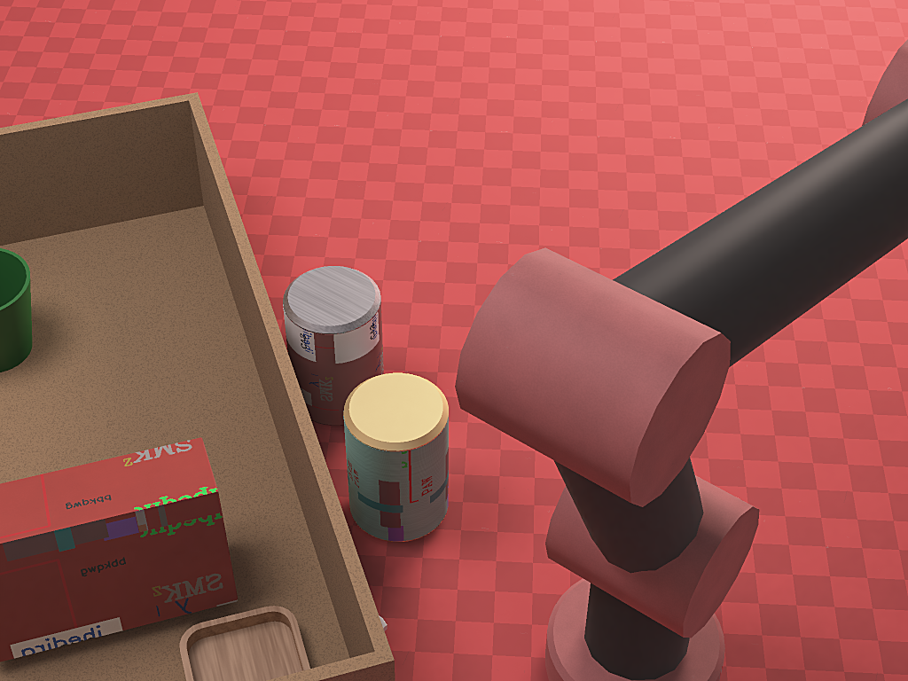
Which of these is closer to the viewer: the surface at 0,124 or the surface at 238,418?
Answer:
the surface at 238,418
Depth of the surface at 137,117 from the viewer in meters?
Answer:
1.309 m
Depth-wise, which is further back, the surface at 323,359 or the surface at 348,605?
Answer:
the surface at 323,359
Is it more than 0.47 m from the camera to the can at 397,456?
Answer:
yes
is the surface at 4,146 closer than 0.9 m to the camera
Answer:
no
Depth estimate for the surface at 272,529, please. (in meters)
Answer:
1.135 m
